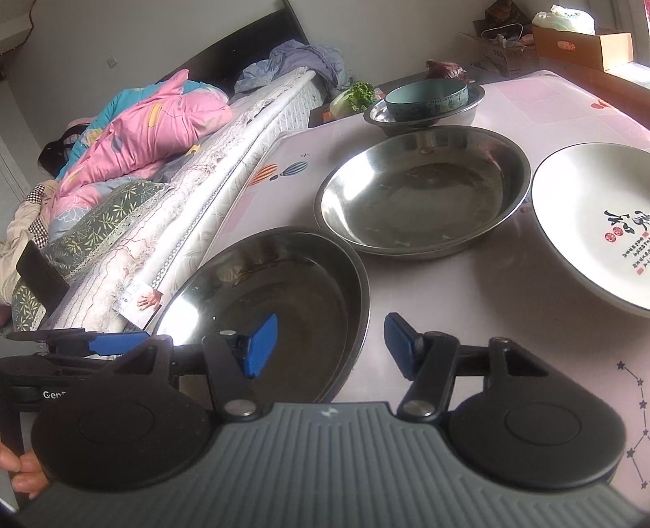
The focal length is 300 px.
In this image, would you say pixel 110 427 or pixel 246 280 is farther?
pixel 246 280

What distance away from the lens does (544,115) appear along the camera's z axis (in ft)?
1.034

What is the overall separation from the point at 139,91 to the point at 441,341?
54.02 inches

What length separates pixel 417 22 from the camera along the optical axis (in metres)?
1.353

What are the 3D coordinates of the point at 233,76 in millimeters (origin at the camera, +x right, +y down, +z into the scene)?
(-617, -1118, 1677)

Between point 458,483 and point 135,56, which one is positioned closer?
point 458,483

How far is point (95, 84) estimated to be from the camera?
69.57 inches

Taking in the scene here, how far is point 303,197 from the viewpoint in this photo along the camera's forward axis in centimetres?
38.7

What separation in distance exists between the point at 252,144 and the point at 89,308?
59.6cm

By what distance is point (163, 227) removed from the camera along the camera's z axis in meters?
0.438

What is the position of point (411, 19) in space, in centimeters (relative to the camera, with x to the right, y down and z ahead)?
(48.2, -133.2, 134.7)

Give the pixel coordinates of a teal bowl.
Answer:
(427,98)

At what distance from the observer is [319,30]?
1489 mm

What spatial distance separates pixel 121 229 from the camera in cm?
46.4

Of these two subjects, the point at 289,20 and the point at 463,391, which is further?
the point at 289,20

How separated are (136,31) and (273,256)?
8.069 feet

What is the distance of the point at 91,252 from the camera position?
42.9 cm

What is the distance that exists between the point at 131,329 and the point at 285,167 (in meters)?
0.356
